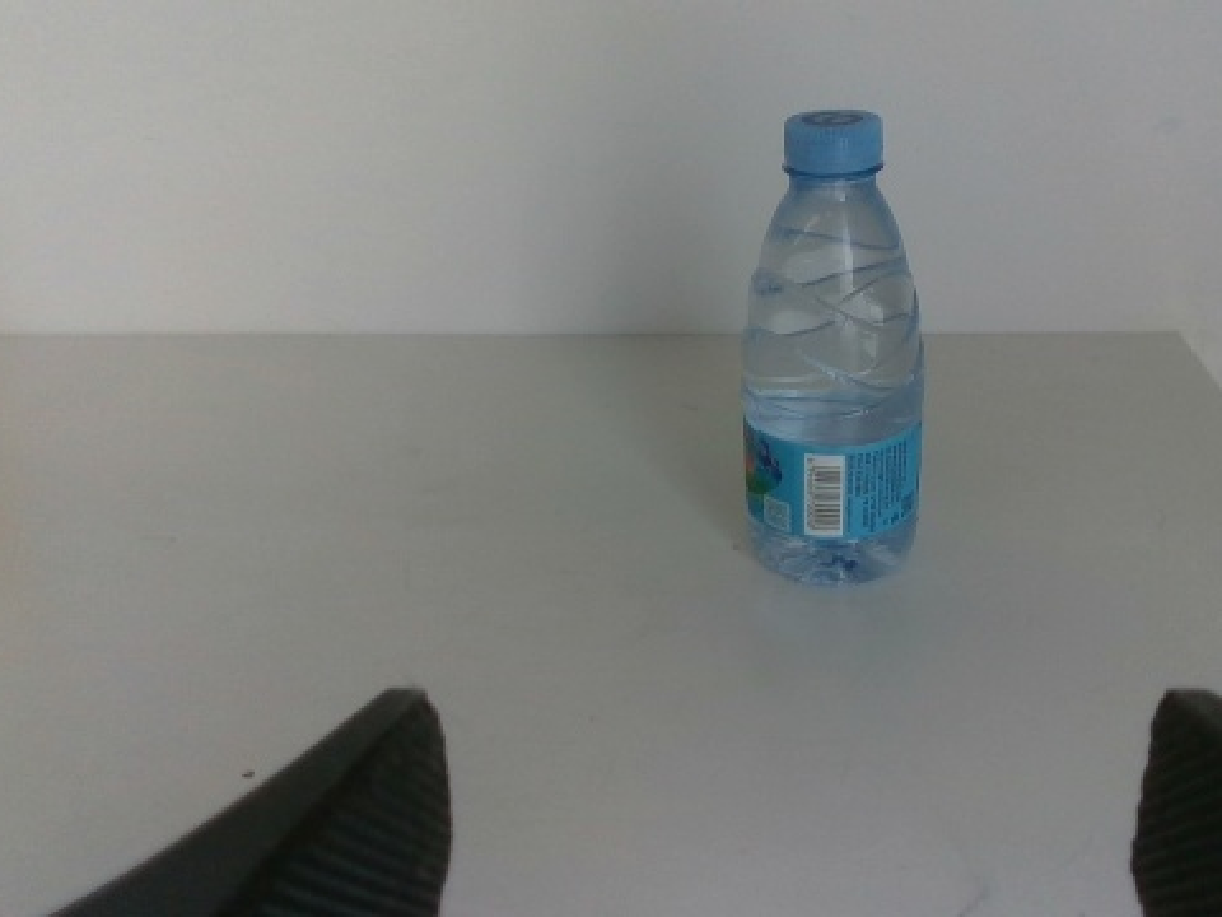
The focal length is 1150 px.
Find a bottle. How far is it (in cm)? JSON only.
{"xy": [831, 334], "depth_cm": 36.6}
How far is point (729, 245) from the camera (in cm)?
60.8
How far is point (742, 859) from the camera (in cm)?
30.9
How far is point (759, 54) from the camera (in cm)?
55.6
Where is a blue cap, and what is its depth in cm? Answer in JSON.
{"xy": [831, 138], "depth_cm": 34.8}
